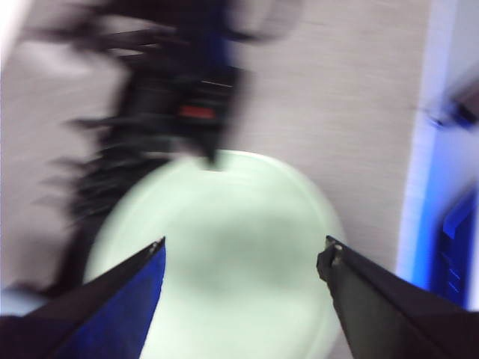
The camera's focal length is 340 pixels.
Distance, please: fingertips to the green plate at (224, 254).

About 0.201 metres.

